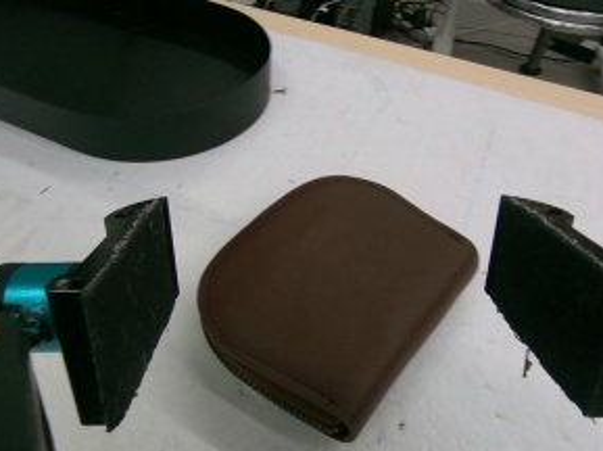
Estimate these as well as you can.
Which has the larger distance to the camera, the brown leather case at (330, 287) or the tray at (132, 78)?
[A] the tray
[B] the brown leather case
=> A
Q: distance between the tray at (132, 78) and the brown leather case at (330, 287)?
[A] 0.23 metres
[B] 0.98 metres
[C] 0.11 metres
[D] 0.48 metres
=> A
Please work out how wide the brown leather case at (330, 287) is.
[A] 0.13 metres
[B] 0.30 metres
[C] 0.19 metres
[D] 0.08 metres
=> D
